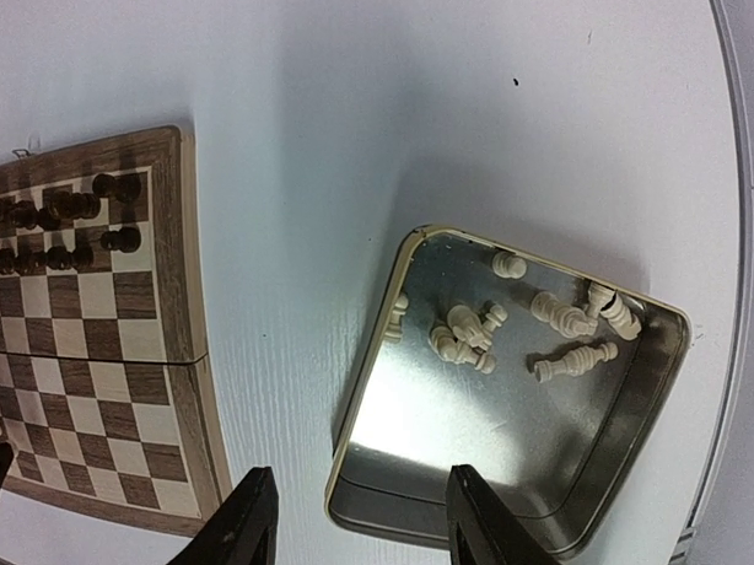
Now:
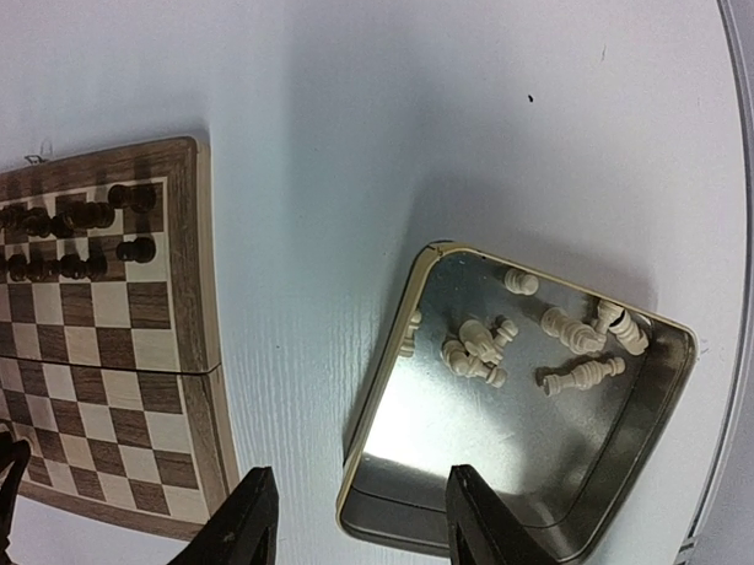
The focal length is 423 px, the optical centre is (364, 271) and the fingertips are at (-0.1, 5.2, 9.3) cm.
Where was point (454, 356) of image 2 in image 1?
[442, 341]
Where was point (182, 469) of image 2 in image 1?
[170, 462]
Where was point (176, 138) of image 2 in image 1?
[160, 127]
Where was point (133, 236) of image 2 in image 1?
[118, 226]
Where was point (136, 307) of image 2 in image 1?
[122, 297]
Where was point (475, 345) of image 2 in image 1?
[463, 330]
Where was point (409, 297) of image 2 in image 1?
[394, 282]
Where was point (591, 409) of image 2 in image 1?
[584, 396]
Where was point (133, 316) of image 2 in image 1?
[119, 306]
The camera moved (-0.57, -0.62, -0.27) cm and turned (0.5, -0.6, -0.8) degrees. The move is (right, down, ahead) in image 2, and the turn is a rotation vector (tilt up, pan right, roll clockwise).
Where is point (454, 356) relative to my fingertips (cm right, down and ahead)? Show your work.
Same point in image 1: (442, 341)
Lens distortion: small
Corrected for the turn = (442, 341) rotated by (-0.5, 0.6, 0.8) degrees = (446, 346)
Shift in y = 346 - 356 = -10 px
Pixels from centre = 346 - 271 = 75 px
Depth = (focal length * move down - pixels from centre * move ahead) / shift = (423 * (-0.62) - 75 * (-0.27)) / (-10) = (-262.26 - (-20.25)) / (-10) = -242.01 / (-10) = 24.2 cm
Right of the camera ≈ 5.3 cm
Down from the camera ≈ 5.0 cm
From the fingertips = (right, down, depth) - fingertips = (5.3, 5.0, 24.2) - (-0.1, 5.2, 9.3) = (5.4, -0.2, 14.9) cm
Would the fingertips close on that exact spot? no
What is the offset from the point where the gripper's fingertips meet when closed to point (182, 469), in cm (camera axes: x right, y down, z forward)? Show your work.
Same point in image 1: (170, 462)
Lens distortion: too large to triangulate
Estimated depth ≈ 25.0 cm
Right of the camera ≈ -12.5 cm
Down from the camera ≈ 13.6 cm
From the fingertips = (right, down, depth) - fingertips = (-12.5, 13.6, 25.0) - (-0.1, 5.2, 9.3) = (-12.4, 8.4, 15.7) cm
Would the fingertips close on that exact spot? no
